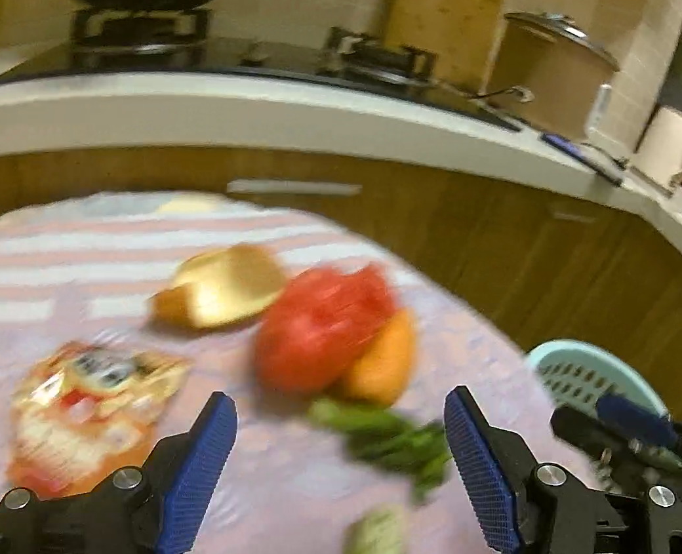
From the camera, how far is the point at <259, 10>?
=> 29.2 inches
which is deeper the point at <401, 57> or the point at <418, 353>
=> the point at <401, 57>
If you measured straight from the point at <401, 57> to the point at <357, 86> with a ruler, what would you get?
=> 9.2 inches
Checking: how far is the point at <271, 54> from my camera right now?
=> 20.4 inches
